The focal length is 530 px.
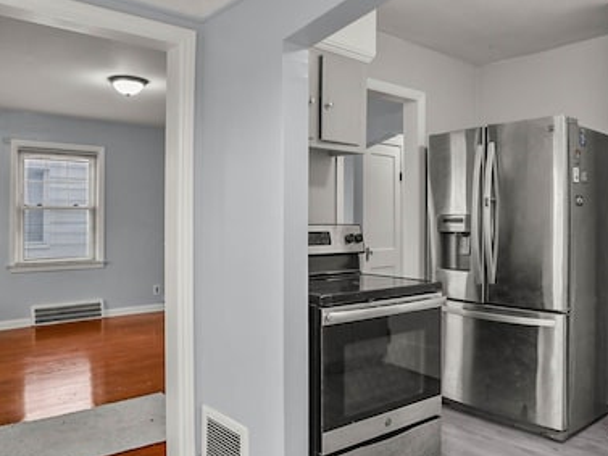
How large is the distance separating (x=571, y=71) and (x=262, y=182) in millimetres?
2862

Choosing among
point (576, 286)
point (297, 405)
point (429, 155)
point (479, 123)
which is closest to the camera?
point (297, 405)

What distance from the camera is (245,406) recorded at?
2.35 m

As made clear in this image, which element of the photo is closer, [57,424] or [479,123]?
[57,424]

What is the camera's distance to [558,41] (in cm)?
385

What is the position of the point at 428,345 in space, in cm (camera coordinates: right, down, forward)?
(62, 59, 265)

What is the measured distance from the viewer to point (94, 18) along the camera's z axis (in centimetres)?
237

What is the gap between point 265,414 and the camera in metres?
2.24

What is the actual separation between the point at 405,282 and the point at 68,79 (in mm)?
3966

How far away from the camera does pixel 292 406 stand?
85.7 inches

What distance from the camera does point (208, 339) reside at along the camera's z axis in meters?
2.61

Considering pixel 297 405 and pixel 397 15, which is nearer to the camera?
pixel 297 405

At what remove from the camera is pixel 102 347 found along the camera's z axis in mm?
5530

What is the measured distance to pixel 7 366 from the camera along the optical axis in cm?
480

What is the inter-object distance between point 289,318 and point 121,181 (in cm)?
578

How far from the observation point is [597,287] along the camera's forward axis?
335 cm

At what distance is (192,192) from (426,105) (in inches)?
82.7

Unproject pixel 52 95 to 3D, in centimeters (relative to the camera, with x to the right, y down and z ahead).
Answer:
(-265, -139, 569)

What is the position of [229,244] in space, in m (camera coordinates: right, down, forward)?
(-0.34, 0.08, 2.47)

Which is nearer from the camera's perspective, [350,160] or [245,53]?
[245,53]

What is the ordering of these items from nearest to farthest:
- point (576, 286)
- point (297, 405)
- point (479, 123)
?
point (297, 405) < point (576, 286) < point (479, 123)

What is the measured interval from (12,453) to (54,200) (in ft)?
14.7

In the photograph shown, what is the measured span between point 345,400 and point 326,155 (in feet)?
4.65
